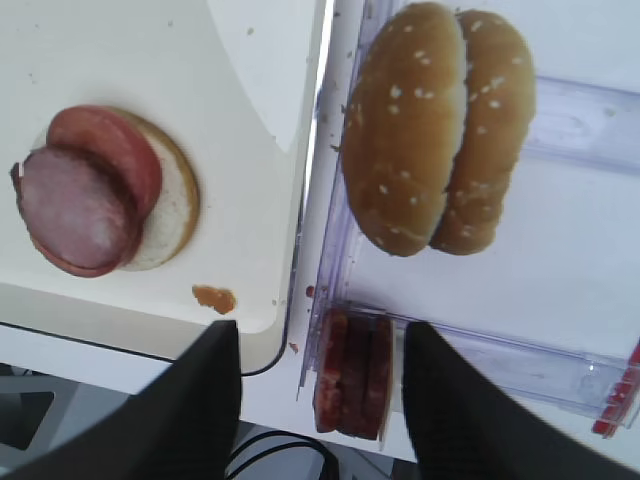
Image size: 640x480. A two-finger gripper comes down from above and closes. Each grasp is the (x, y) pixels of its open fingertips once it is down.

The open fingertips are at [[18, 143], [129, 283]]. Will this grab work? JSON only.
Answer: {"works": true}

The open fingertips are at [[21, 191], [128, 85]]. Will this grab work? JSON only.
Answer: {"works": true}

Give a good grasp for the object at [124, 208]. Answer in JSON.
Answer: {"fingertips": [[44, 133], [172, 266]]}

